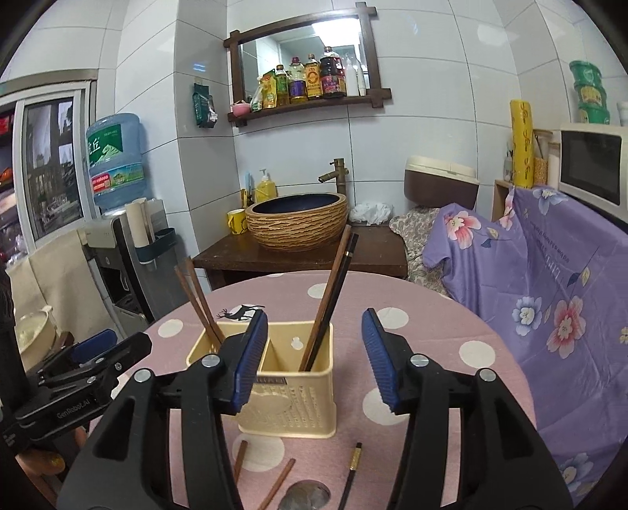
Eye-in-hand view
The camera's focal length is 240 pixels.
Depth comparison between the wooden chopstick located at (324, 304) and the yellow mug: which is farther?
It would be the yellow mug.
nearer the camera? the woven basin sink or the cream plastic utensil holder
The nearer one is the cream plastic utensil holder.
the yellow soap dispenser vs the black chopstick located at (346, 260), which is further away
It would be the yellow soap dispenser.
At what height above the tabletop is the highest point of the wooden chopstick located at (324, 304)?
It reaches 236mm.
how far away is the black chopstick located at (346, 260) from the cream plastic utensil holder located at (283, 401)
I'd say 153mm.
